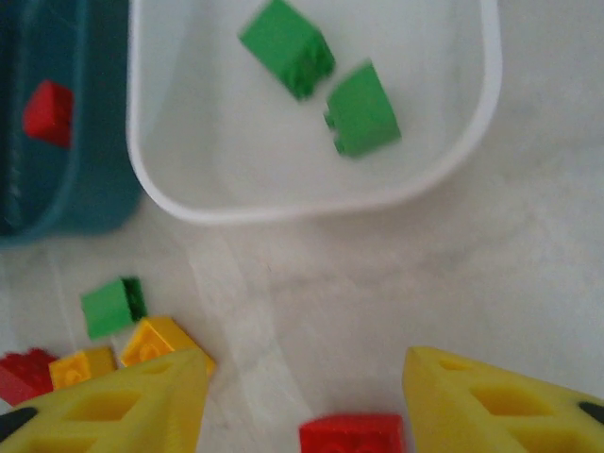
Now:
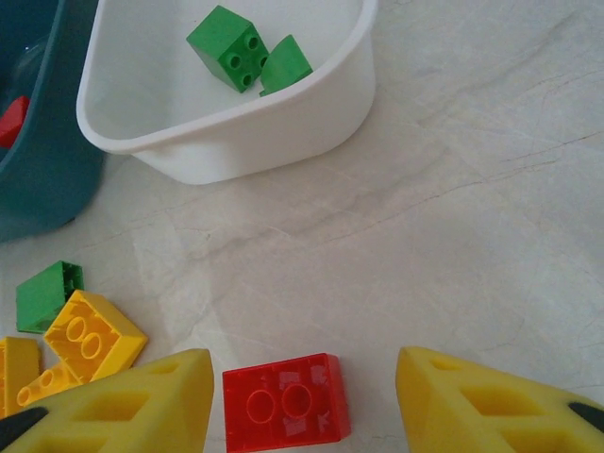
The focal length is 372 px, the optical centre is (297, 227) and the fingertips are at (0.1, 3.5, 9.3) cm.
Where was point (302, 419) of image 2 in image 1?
out of view
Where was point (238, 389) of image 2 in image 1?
[312, 442]
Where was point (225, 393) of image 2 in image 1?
[300, 444]
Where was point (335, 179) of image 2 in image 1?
[405, 231]
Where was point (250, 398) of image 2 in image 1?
out of view
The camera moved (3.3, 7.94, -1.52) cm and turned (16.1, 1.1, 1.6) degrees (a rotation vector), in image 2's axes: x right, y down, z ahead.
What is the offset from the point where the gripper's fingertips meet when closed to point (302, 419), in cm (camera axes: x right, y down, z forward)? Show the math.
In image 1: out of view, so can't triangulate
Depth by eye ≈ 14.3 cm
Right of the camera = (x - centre x) · depth / focal length = (302 - 297) · 14.3 / 372 = 0.2 cm
Down from the camera = (y - centre y) · depth / focal length = (419 - 227) · 14.3 / 372 = 7.4 cm
Offset = (right, down, depth) - fingertips = (0.2, 7.4, 14.3) - (0.1, 3.5, 9.3) = (0.1, 3.9, 5.0) cm
Between the fingers? no
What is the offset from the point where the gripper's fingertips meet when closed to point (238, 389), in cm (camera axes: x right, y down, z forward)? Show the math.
In image 1: (312, 442)
Lens distortion: small
With the camera's turn undone = (312, 442) rotated by (-16.1, -1.1, -1.6) degrees = (317, 613)
Shift in y = 613 - 389 = 224 px
Pixels from centre = 613 - 227 = 386 px
Depth = (focal length · move down - pixels from centre · move ahead) / shift = (372 · 7.94 - 386 · (-1.52)) / 224 = (2953.68 - (-586.72)) / 224 = 3540.4 / 224 = 15.8 cm
Right of the camera = (x - centre x) · depth / focal length = (238 - 297) · 15.8 / 372 = -2.5 cm
Down from the camera = (y - centre y) · depth / focal length = (389 - 227) · 15.8 / 372 = 6.9 cm
Offset = (right, down, depth) - fingertips = (-2.5, 6.9, 15.8) - (0.1, 3.5, 9.3) = (-2.6, 3.4, 6.5) cm
Between the fingers? no
